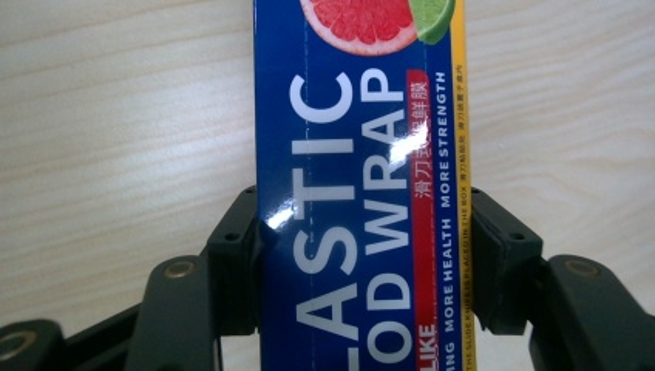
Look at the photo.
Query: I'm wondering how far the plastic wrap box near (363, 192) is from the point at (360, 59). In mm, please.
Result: 32 mm
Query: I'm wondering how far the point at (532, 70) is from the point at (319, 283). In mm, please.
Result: 156 mm
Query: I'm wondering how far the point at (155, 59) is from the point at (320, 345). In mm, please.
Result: 123 mm
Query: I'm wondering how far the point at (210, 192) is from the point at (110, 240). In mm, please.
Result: 44 mm
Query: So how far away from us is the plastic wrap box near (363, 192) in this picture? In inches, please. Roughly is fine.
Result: 3 in
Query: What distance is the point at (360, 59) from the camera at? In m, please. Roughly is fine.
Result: 0.08 m
